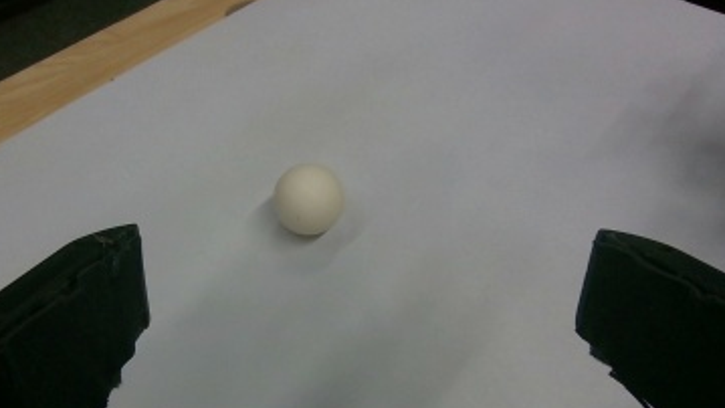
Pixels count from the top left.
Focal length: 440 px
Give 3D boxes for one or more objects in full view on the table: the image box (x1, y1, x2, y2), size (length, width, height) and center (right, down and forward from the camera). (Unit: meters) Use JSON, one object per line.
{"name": "white ball", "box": [275, 164, 345, 236], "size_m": [0.036, 0.032, 0.037], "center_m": [-0.030, 0.004, 0.245]}

